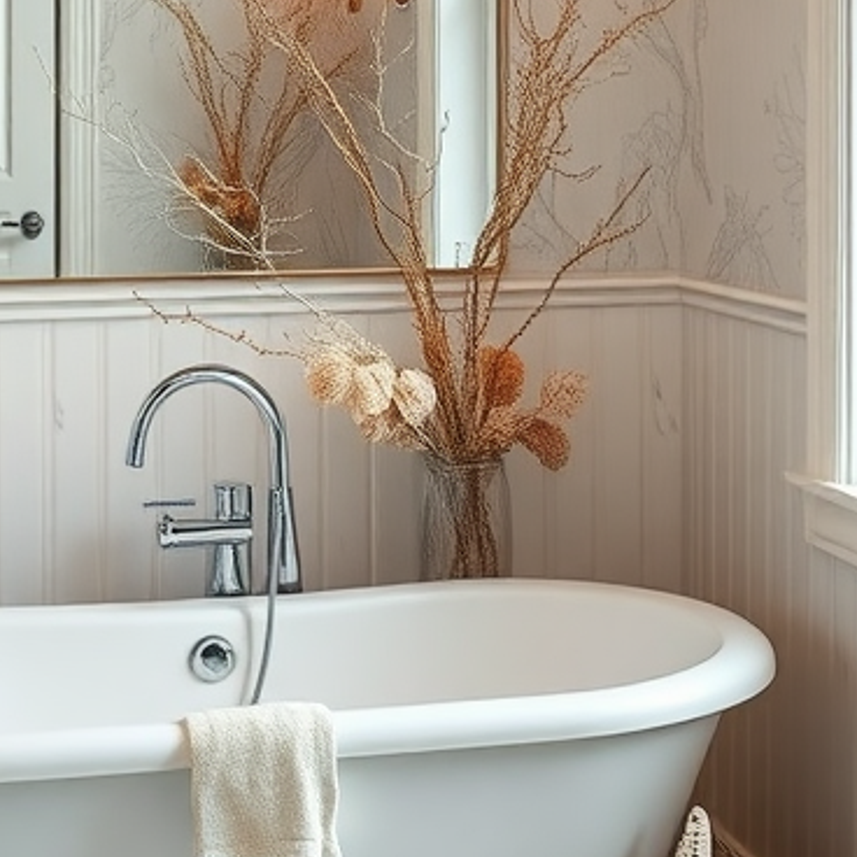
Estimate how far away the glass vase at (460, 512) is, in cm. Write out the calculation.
Edges: (465, 464), (465, 580)
Physical size ≈ 17.7 cm
Size in the image = 580 - 464 = 116 px
Focal length ≈ 1960 px
Distance = focal length * physical size / size in the image = 1960 * 17.7 / 116 = 299.1 cm
